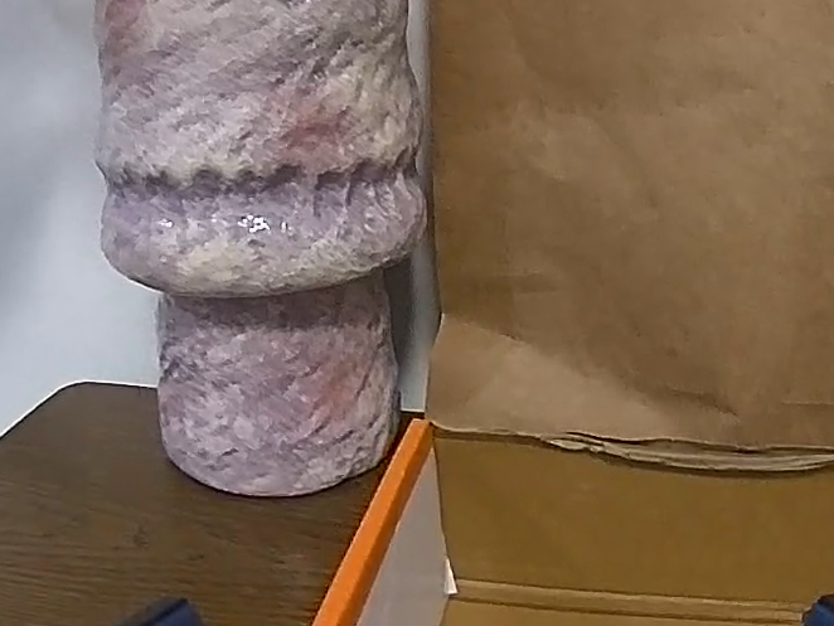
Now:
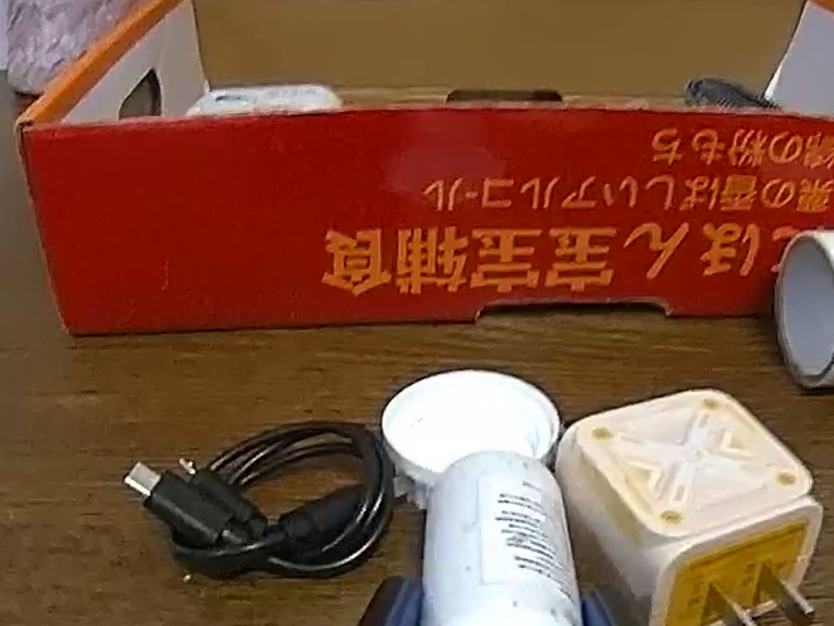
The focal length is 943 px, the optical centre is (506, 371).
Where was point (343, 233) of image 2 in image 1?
out of view
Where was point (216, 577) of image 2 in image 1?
out of view
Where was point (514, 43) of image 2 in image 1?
out of view
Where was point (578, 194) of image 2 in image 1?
out of view
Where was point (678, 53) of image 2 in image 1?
out of view
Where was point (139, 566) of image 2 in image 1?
out of view
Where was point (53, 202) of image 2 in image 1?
out of view
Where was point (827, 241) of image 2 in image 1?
out of view
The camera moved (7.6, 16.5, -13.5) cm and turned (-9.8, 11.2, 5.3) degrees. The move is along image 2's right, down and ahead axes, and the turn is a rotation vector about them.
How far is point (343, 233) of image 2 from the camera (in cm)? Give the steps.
Match in image 1: out of view, so can't triangulate
Estimated depth ≈ 26.7 cm
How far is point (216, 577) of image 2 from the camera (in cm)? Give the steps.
Match in image 1: out of view, so can't triangulate
Estimated depth ≈ 19.8 cm
